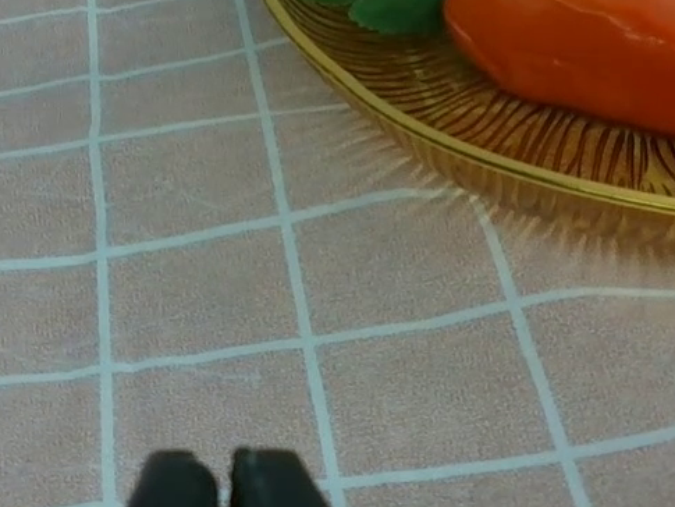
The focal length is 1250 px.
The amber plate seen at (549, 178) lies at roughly 294mm from the camera.
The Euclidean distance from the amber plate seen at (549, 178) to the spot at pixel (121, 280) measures 103mm.
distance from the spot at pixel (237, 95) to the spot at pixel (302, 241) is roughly 60mm
